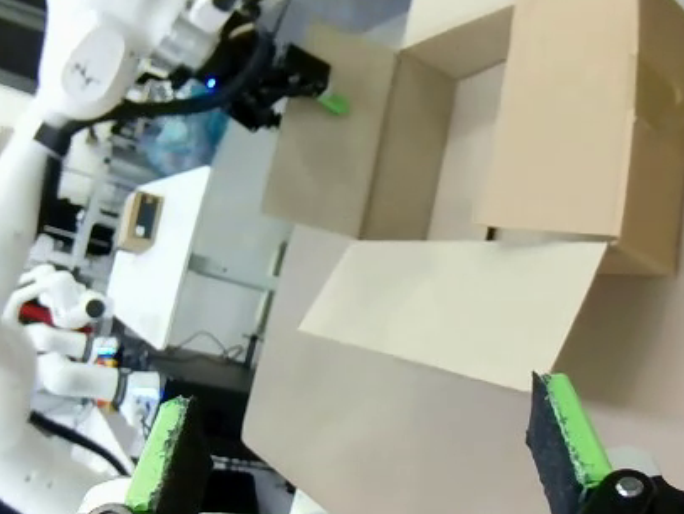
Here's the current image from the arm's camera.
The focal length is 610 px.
Judging by eye, the spot at (162, 336) is 170 centimeters from the camera.
Between the spot at (683, 266) and the spot at (113, 388), the one that comes first in depth is the spot at (683, 266).
The range from the camera to the spot at (199, 313) is 290 centimeters.
Measured from the camera, the spot at (39, 24) is 471 centimeters away.
From the lens, the spot at (195, 262) is about 180 centimeters away.
The photo places the spot at (246, 314) at a depth of 287 centimeters.
